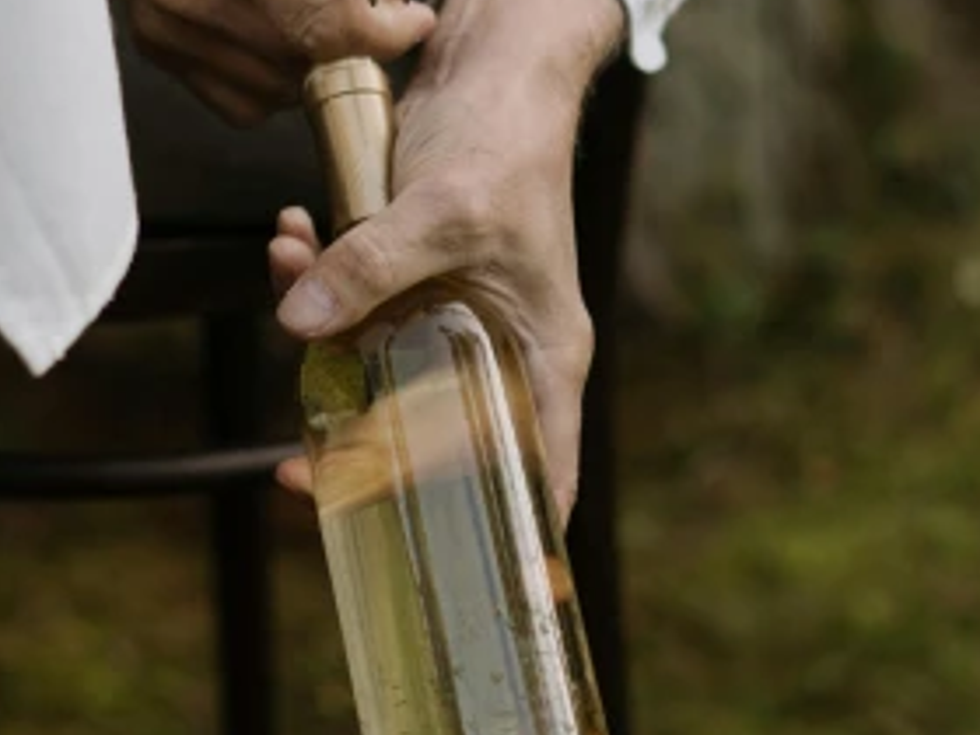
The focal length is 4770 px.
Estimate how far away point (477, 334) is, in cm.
153.8
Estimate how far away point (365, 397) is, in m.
1.519
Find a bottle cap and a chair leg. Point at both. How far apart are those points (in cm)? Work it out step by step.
Bottle cap: pixel (351, 138), depth ≈ 153.0 cm
Chair leg: pixel (603, 586), depth ≈ 193.3 cm
Difference in the image plane ≈ 20.3 cm
Depth difference = 193.3 - 153.0 = 40.3 cm
Distance = sqrt(difference in the image plane^2 + depth difference^2) = sqrt(20.3^2 + 40.3^2) = 45.1 cm
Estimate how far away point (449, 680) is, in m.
1.469
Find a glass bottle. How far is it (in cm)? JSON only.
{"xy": [456, 600], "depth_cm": 147.6}
